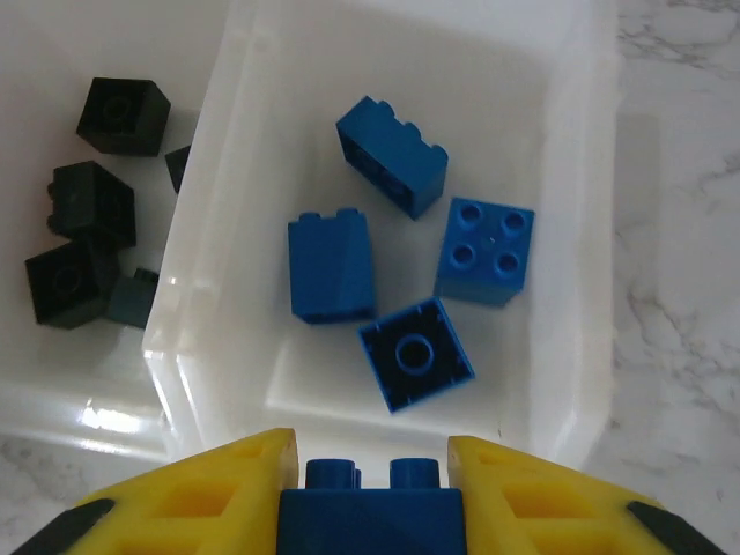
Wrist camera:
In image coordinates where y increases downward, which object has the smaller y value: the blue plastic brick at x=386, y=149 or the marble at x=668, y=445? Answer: The blue plastic brick
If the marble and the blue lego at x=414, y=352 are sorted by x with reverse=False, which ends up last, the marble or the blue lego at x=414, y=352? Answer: The marble
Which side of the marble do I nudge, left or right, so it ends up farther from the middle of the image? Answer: Left
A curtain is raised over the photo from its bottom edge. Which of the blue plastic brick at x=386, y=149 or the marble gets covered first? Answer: The marble
